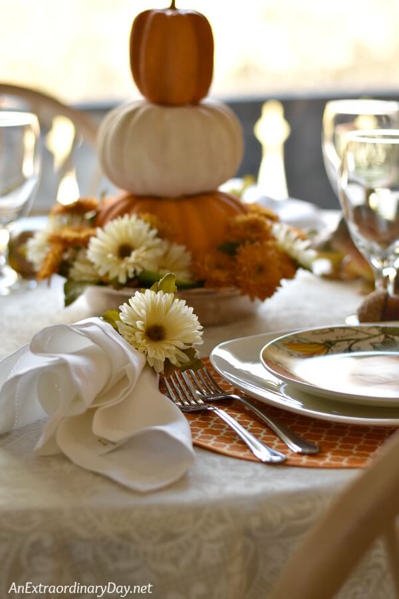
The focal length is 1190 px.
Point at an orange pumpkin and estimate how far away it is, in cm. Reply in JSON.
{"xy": [182, 216], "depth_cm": 143.4}
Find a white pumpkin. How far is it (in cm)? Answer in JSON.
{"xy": [170, 148], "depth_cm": 142.9}
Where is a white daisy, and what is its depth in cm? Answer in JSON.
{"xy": [159, 327], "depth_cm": 109.5}
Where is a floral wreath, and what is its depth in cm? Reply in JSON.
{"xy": [161, 255], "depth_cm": 137.6}
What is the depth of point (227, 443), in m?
1.040
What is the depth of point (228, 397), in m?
1.112
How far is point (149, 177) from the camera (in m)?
1.437
